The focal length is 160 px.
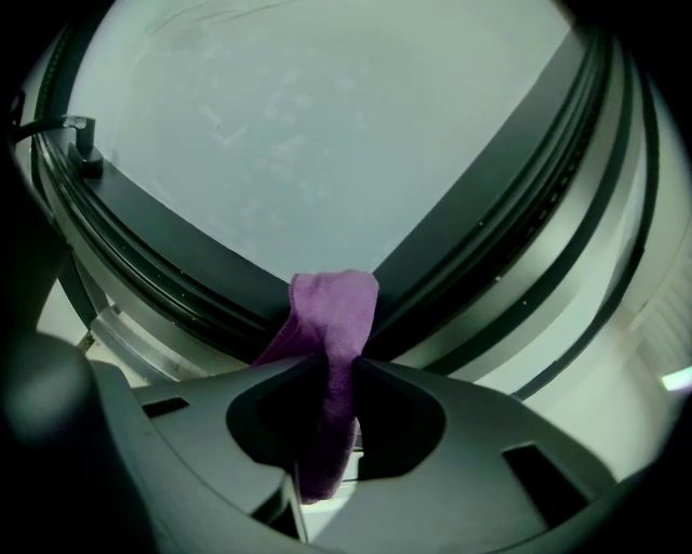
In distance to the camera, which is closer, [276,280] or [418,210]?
[418,210]

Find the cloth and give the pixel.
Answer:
(331, 319)

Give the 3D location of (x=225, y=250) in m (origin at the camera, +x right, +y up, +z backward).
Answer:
(-0.117, 0.024, -0.136)

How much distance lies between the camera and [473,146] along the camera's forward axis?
9.5 centimetres

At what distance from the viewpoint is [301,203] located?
0.401ft

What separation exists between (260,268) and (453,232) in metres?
0.167

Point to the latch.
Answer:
(83,148)

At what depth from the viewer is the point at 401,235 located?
0.459 ft

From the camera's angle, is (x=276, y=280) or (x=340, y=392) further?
(x=276, y=280)

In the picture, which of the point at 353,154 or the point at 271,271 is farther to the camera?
the point at 271,271

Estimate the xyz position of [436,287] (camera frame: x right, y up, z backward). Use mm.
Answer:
(54, -7, -91)

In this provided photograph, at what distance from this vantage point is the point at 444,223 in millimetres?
107

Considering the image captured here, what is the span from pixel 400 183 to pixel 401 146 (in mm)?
28

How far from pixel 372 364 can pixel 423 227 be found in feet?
0.360

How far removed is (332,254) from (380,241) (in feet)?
0.146

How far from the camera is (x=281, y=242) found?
139 millimetres

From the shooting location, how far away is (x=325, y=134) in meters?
0.095

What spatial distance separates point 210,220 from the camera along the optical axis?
121 millimetres

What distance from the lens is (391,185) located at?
0.117 meters
